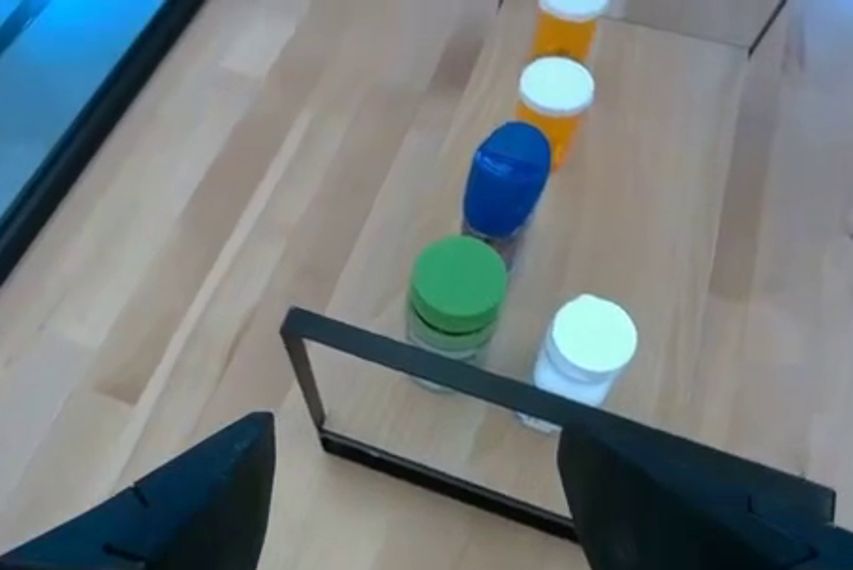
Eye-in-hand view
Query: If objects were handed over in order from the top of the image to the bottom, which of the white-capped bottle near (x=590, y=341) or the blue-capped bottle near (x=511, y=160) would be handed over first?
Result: The blue-capped bottle
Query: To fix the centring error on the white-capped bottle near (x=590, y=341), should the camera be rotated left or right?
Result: Right
